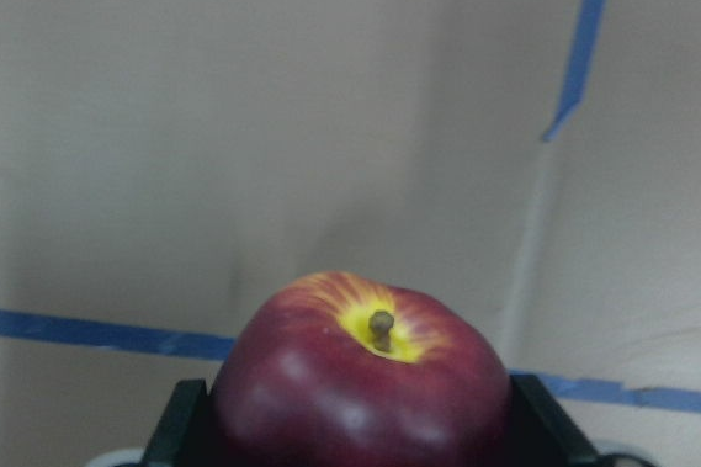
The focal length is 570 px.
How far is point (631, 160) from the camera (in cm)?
23.4
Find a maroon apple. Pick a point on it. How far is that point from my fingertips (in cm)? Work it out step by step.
Where the fingertips would meet: pixel (354, 397), depth ≈ 16.0 cm
Maroon apple: pixel (354, 381), depth ≈ 11.9 cm
Ahead = object depth − fingertip depth = 11.9 − 16.0 = -4.1 cm
Right of the fingertips ≈ -0.3 cm
Down from the fingertips ≈ -1.8 cm
Total distance = √(ahead² + right² + down²) = √((-4.1)² + (-0.3)² + (-1.8)²) = 4.5 cm
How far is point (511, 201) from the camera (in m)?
0.229
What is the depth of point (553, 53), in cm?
22.5
